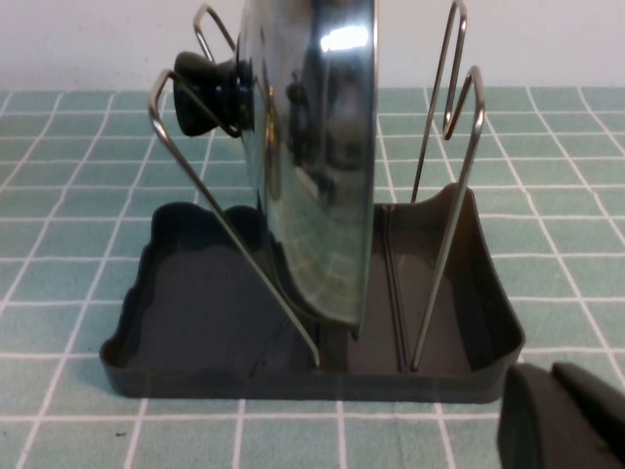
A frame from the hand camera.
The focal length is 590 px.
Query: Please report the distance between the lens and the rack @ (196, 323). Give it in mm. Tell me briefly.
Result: The range from the camera to the rack @ (196, 323) is 421mm.
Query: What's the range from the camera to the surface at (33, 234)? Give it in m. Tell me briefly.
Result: Seen from the camera, the surface at (33, 234) lies at a depth of 0.500m.
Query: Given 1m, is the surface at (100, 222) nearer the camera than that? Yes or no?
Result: Yes.
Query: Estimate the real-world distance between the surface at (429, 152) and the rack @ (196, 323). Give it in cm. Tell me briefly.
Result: Going straight from the surface at (429, 152) to the rack @ (196, 323) covers 30.5cm.
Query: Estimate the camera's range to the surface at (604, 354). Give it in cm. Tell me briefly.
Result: Measured from the camera, the surface at (604, 354) is 40.6cm away.
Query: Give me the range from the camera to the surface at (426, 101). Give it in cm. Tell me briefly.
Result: Measured from the camera, the surface at (426, 101) is 67.9cm away.
